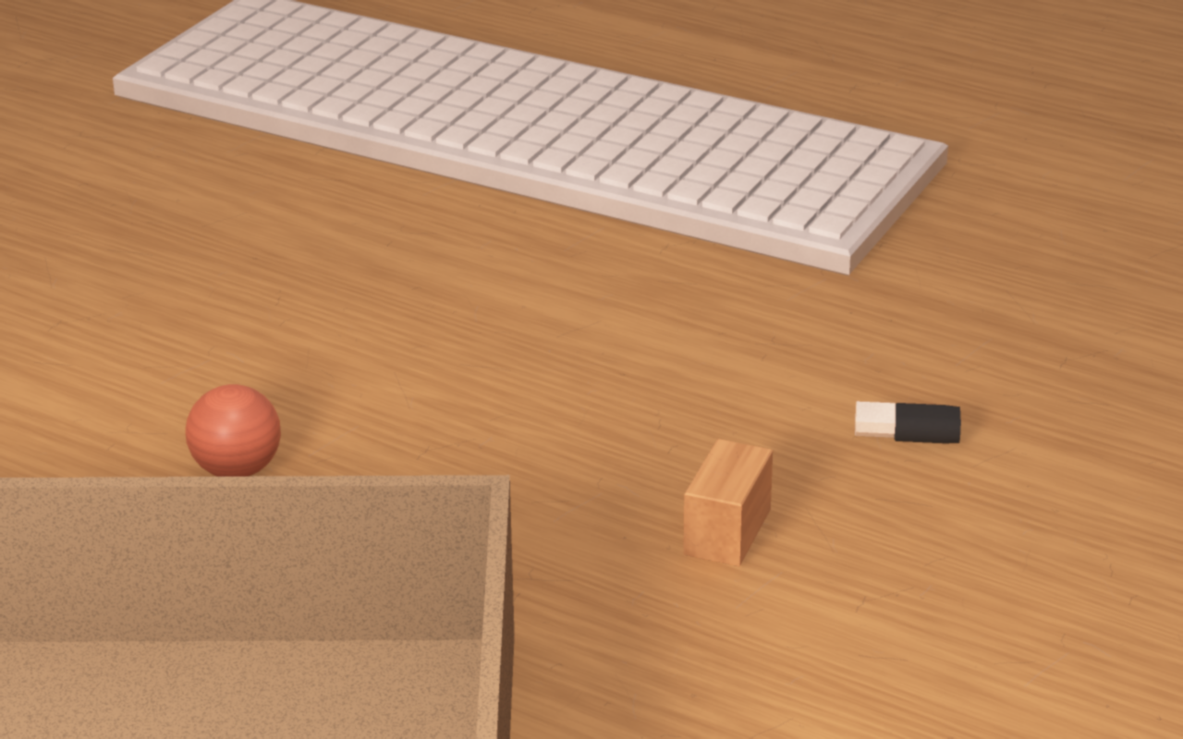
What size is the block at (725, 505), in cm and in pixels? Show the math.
True size ≈ 5.0 cm
Edges: (715, 560), (738, 444)
Size in the image = √((738 - 715)² + (560 - 444)²) = 118 px
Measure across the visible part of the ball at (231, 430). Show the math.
True size ≈ 3.9 cm
Edges: (186, 430), (280, 430)
Size in the image = 280 - 186 = 94 px
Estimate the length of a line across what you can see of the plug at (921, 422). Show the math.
True size ≈ 4.5 cm
Edges: (855, 420), (960, 424)
Size in the image = √((960 - 855)² + (424 - 420)²) = 105 px
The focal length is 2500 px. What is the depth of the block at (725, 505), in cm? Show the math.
Depth = focal length · true size / size in the image = 2500 · 5.0 / 118 = 105.9 cm
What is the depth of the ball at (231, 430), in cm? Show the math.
Depth = focal length · true size / size in the image = 2500 · 3.9 / 94 = 103.7 cm
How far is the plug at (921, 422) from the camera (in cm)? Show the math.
Depth = focal length · true size / size in the image = 2500 · 4.5 / 105 = 107.1 cm
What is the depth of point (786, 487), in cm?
104.8
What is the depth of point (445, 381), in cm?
112.0
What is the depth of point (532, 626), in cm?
96.9
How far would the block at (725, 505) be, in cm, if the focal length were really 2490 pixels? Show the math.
Depth = focal length · true size / size in the image = 2490 · 5.0 / 118 = 105.5 cm
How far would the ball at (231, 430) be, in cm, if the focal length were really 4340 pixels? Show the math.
Depth = focal length · true size / size in the image = 4340 · 3.9 / 94 = 180.1 cm
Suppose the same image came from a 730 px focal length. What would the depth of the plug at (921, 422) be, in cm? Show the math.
Depth = focal length · true size / size in the image = 730 · 4.5 / 105 = 31.3 cm
